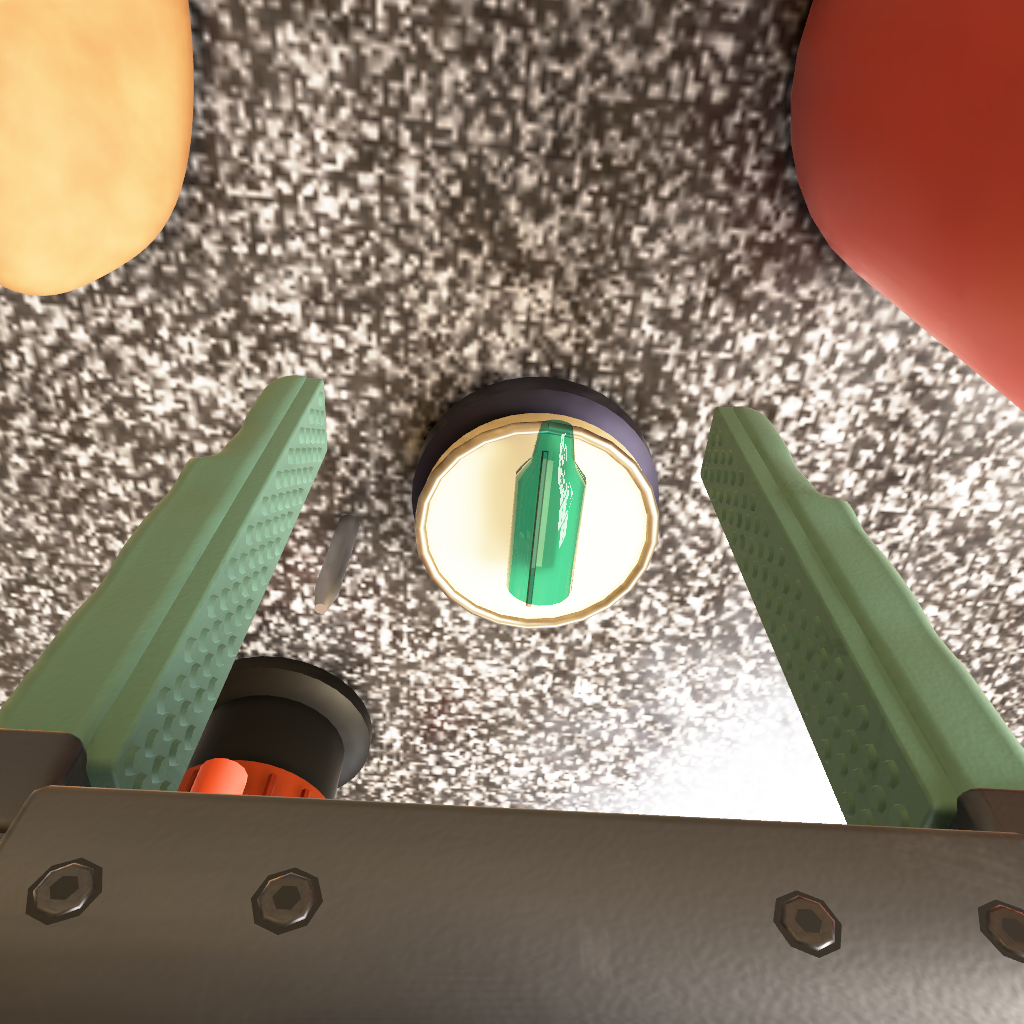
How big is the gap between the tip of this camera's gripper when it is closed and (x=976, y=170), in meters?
0.13

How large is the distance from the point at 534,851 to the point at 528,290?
33.3 cm

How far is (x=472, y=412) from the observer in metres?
0.38

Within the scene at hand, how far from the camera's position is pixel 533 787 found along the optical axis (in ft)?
1.79

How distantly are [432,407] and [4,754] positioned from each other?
0.33 m

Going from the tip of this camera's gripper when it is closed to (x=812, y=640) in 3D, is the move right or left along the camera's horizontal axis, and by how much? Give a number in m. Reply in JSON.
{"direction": "right", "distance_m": 0.041}

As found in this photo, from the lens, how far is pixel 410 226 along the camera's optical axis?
0.35m

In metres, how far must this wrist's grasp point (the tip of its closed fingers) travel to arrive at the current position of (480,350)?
0.22

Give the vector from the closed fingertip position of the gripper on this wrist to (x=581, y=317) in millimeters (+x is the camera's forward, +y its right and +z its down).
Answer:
(205, 32, -74)

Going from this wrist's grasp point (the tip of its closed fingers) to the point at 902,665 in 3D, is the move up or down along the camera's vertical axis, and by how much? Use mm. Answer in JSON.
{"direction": "down", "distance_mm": 37}

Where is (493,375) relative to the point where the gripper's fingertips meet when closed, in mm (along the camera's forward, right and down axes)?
(221, -10, -50)

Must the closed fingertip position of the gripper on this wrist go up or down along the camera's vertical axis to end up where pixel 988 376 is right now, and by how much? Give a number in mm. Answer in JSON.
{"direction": "up", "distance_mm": 22}

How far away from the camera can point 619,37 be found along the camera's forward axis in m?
0.31

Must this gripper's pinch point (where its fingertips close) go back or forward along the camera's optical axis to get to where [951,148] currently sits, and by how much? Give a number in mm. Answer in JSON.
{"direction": "forward", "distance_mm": 25}

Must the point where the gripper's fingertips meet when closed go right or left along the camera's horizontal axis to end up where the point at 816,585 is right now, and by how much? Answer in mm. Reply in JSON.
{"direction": "right", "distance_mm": 42}

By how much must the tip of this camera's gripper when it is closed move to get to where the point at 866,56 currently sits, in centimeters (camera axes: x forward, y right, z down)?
(7.6, 10.8, -12.3)

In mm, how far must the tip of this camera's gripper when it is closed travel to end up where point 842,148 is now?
183

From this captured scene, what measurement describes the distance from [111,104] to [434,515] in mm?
207

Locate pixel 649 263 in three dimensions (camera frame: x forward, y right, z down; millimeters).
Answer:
(360, 63, -114)

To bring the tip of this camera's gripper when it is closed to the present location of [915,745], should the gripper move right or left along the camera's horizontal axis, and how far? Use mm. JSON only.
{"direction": "right", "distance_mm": 43}
